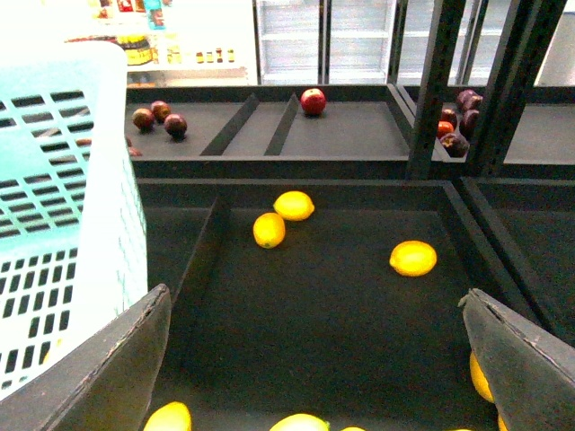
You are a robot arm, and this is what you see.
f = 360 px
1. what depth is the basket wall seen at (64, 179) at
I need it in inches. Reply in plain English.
Close to 14 in.
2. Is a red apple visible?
Yep.
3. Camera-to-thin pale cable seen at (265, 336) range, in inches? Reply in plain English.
The camera can't see the thin pale cable from here.
